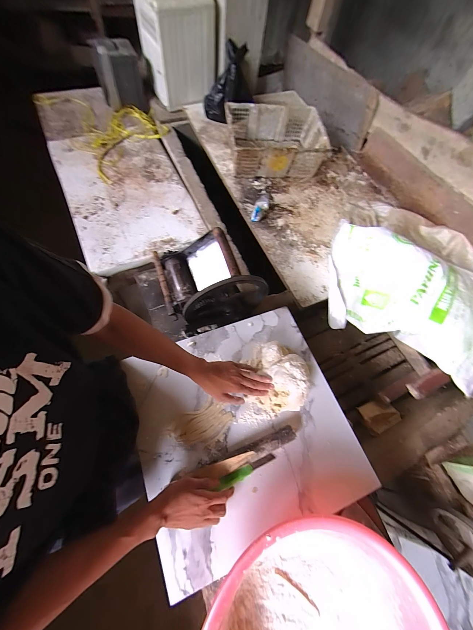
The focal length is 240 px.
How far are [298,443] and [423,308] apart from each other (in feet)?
2.073

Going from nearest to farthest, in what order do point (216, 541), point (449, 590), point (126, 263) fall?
point (216, 541) → point (126, 263) → point (449, 590)

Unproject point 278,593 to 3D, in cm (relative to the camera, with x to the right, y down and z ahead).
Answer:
(8.0, 54.4, 46.6)

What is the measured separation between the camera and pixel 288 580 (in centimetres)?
47.7

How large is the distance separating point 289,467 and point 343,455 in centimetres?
13.5

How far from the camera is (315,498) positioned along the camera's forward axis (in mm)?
533

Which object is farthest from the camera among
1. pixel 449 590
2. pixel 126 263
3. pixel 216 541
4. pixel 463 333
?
pixel 449 590

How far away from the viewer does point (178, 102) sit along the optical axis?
134.7 cm

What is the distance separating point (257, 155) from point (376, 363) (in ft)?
3.570

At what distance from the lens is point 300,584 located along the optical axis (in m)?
0.475

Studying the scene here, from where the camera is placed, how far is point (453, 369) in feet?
2.752

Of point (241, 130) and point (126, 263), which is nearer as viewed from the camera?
point (126, 263)

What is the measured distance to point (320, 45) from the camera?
60.91 inches

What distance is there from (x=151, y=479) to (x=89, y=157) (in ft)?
4.664

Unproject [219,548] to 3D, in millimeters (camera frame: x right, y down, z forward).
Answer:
(-35, 476, 484)

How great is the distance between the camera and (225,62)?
1.394 m

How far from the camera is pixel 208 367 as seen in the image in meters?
0.545

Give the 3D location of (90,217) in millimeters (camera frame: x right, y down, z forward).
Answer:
(-632, -420, 1049)

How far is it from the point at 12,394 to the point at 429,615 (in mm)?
709

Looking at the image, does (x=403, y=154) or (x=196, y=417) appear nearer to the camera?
(x=196, y=417)

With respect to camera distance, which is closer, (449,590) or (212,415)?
(212,415)

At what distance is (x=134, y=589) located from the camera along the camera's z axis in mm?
1442

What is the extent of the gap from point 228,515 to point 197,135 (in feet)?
5.344
